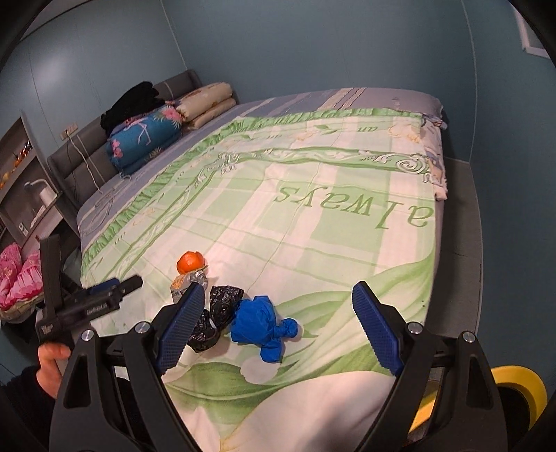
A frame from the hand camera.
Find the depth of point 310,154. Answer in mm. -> 574 mm
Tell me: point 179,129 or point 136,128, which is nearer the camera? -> point 136,128
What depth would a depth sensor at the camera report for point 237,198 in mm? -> 540 mm
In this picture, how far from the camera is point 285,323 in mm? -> 253 mm
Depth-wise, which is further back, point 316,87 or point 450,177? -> point 316,87
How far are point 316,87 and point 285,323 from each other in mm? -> 1673 mm
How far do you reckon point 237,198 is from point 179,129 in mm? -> 1333 mm
